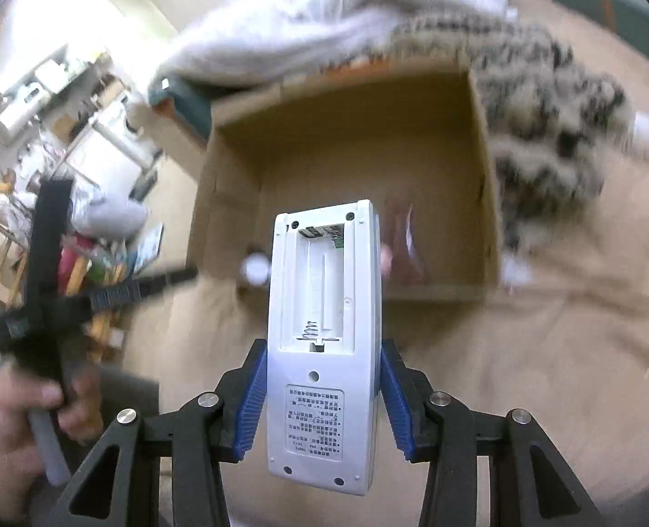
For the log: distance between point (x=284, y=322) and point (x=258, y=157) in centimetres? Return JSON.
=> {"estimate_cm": 31.2}
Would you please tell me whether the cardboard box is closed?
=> No, the cardboard box is open.
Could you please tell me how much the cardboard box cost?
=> I'm sorry, but the price of the cardboard box can't be told from the photo.
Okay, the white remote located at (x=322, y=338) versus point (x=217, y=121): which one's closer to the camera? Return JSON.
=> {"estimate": "white remote located at (x=322, y=338)"}
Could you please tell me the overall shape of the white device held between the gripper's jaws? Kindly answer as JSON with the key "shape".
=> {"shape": "elongated rectangle"}
